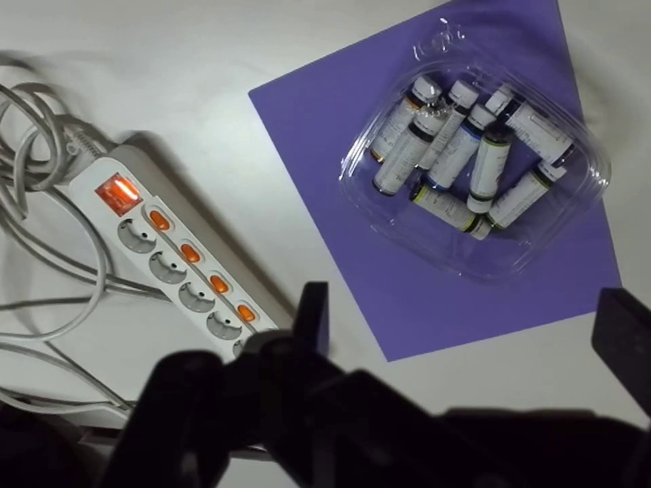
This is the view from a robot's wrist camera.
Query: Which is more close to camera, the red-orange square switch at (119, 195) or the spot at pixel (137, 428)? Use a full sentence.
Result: For the red-orange square switch at (119, 195) versus the spot at pixel (137, 428), closer to the camera is the spot at pixel (137, 428).
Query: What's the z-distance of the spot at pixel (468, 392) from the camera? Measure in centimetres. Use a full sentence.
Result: The spot at pixel (468, 392) sits 57.9 cm from the camera.
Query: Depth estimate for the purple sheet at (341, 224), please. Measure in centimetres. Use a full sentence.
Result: The camera depth at the purple sheet at (341, 224) is 49.6 cm.
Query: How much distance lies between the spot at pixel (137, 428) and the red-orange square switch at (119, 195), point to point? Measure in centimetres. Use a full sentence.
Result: Between the spot at pixel (137, 428) and the red-orange square switch at (119, 195), the distance is 43.3 cm.
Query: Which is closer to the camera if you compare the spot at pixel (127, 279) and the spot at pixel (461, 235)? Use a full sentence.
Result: When the spot at pixel (127, 279) and the spot at pixel (461, 235) are compared by distance to the camera, the closer is the spot at pixel (461, 235).
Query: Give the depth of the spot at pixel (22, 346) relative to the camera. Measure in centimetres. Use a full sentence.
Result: The camera is separated from the spot at pixel (22, 346) by 67.8 cm.
